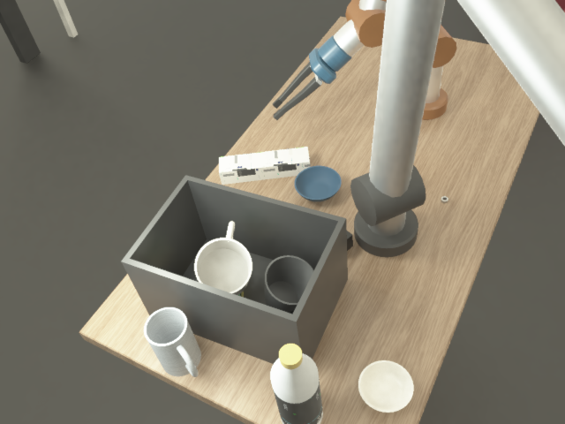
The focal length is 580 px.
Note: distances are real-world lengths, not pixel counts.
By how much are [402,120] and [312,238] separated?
0.261 metres

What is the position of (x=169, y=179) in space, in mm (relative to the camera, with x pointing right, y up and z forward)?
(-510, 145, 2590)

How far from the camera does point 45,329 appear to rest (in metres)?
2.131

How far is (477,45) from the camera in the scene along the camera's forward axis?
1.467m

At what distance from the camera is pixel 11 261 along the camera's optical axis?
2.365 meters

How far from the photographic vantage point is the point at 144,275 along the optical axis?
2.960ft

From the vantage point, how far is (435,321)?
96.8cm

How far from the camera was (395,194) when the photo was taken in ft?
3.162

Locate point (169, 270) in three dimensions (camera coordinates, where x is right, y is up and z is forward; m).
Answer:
(-0.201, -0.105, 1.030)

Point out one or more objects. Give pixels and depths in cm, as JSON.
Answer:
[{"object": "mug", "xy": [176, 351], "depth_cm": 88.9}, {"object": "bottle", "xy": [297, 387], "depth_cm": 75.9}, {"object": "box", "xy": [263, 165], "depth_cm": 120.2}, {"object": "cup", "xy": [286, 282], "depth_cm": 102.5}]

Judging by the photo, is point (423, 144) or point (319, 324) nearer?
point (319, 324)

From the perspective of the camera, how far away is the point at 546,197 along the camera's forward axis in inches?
90.70

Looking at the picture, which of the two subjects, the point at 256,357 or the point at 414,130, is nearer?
the point at 414,130

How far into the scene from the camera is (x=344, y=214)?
3.747ft

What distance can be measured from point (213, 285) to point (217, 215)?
0.136 meters

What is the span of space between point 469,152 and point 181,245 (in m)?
0.633

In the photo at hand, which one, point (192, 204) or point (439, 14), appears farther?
point (192, 204)

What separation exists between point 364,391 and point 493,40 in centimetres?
55.1
